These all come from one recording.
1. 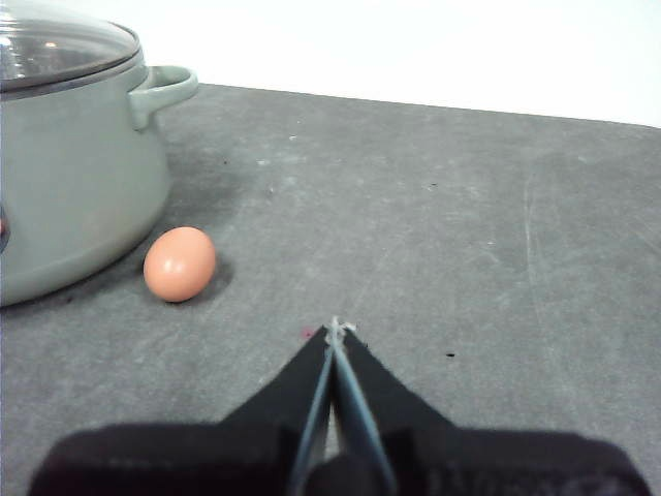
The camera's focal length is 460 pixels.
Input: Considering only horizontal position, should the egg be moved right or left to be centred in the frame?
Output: right
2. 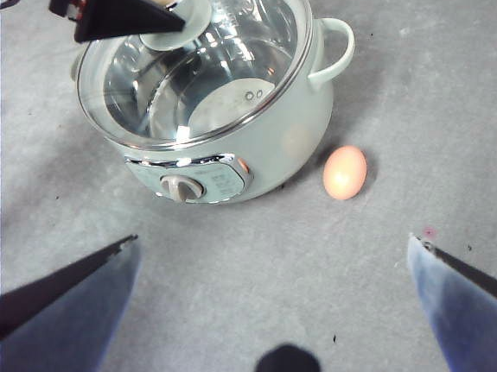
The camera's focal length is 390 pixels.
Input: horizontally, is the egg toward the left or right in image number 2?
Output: right
